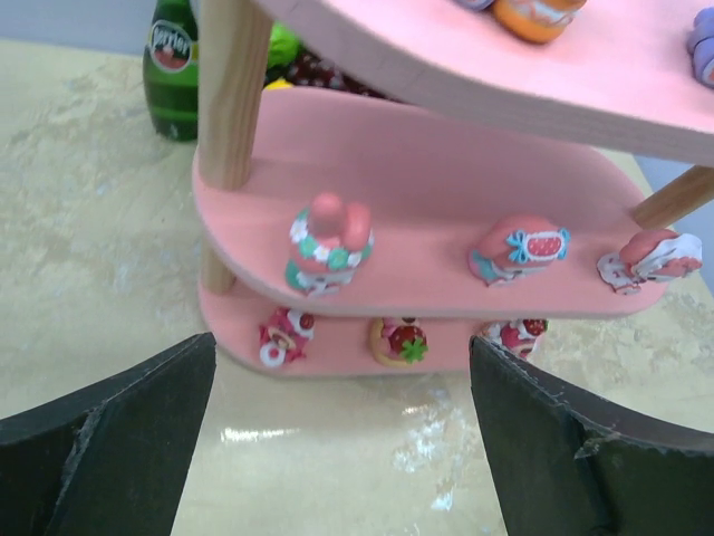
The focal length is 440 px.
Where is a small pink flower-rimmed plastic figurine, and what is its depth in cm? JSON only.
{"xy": [661, 256], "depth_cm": 28.7}
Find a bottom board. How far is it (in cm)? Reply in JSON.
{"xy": [338, 352], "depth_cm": 41.4}
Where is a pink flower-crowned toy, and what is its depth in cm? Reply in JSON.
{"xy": [288, 329], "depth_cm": 35.4}
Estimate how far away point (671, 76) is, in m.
0.15
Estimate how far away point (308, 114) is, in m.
0.31
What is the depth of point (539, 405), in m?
0.09
